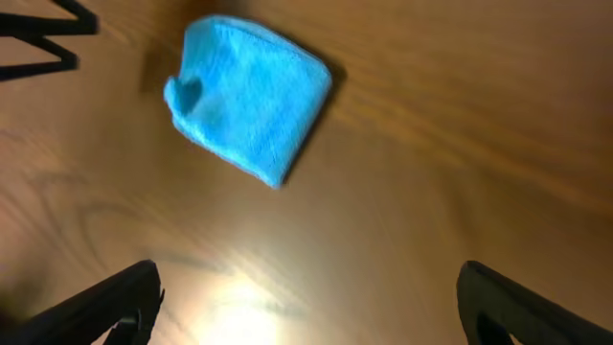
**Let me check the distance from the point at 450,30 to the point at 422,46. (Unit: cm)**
3.0 centimetres

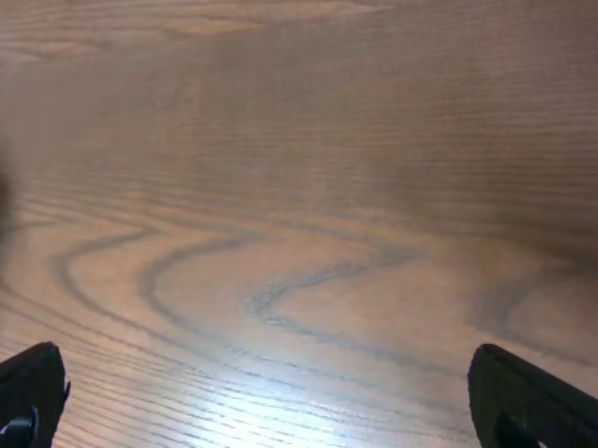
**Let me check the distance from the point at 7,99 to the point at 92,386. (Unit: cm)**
33.1 centimetres

